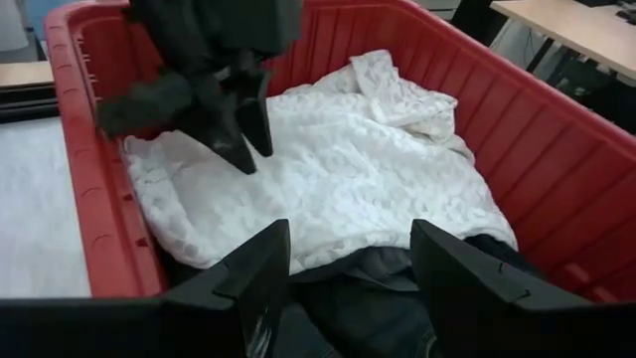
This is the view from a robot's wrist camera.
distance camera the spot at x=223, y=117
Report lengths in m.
approximately 0.233 meters
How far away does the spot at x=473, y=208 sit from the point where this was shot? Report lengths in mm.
approximately 361 millimeters
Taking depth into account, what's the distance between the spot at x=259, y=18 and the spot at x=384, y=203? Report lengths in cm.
approximately 21.2 centimeters
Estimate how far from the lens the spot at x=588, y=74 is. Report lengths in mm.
approximately 1966 millimeters
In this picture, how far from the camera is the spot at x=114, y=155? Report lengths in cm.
approximately 19.2 centimeters
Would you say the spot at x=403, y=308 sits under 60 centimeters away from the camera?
yes
